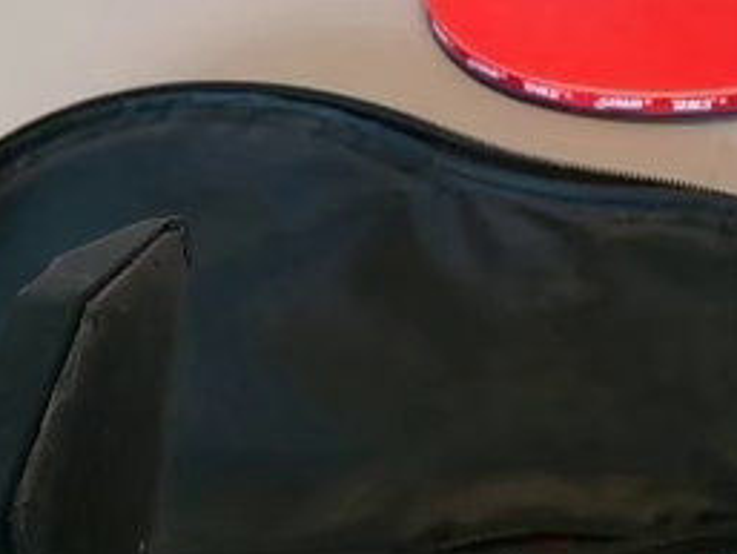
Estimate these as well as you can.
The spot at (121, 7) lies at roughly 41.5 cm from the camera.
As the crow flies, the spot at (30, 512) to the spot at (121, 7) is 35.7 cm.
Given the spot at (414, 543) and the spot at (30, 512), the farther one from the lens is the spot at (414, 543).
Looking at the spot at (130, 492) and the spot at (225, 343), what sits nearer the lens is the spot at (130, 492).
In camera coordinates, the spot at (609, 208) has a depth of 31.8 cm.
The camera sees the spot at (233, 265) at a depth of 32.0 cm.
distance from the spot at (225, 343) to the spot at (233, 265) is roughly 2.7 cm
